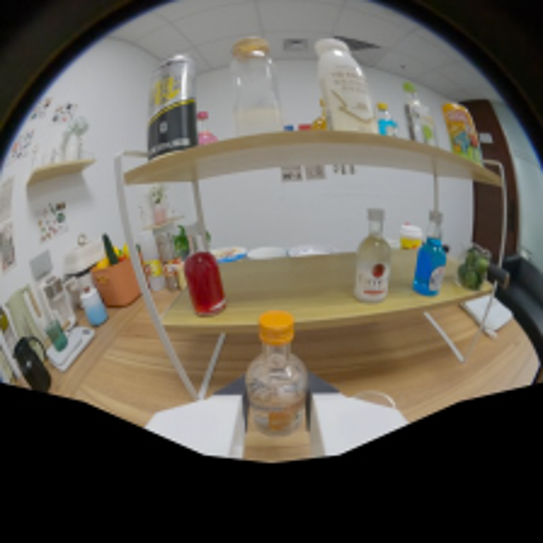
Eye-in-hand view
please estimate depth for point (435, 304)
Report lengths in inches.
7.4
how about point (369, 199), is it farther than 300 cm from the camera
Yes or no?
no
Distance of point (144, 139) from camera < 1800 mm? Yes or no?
yes
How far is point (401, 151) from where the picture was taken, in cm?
14.3
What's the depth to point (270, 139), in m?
0.139
